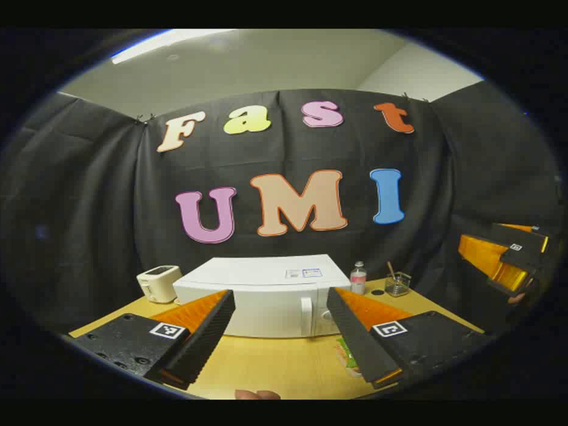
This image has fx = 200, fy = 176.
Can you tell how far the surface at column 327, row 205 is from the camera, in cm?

72.6 cm

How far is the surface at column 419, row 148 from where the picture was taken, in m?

0.693 m

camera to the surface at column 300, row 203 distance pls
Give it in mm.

727 mm

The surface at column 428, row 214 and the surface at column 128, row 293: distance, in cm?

145.3 cm

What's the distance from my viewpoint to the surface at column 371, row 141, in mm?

712 mm

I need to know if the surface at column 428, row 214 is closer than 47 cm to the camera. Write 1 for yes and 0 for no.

0

